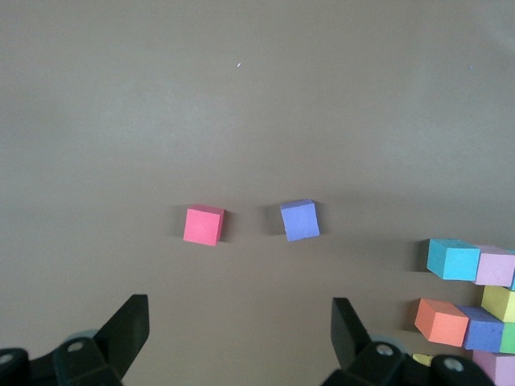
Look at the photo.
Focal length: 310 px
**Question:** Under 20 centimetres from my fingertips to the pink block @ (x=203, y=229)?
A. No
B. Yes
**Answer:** A.

